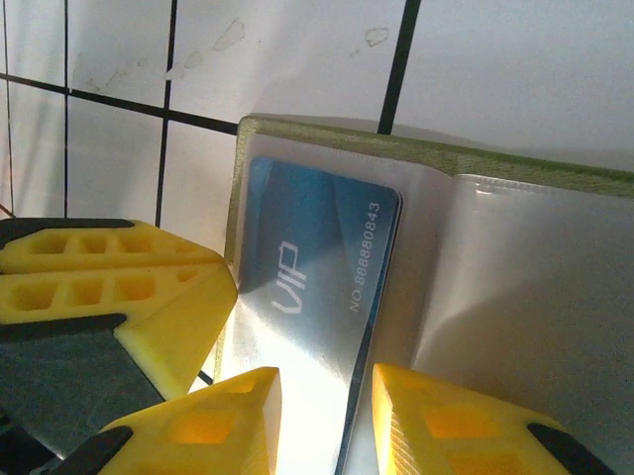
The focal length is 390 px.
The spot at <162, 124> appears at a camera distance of 15.8 cm.
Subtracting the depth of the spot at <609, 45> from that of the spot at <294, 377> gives 4.7 cm.
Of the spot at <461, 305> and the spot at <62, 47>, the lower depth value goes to the spot at <461, 305>.
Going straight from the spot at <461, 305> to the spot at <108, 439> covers 6.9 cm.
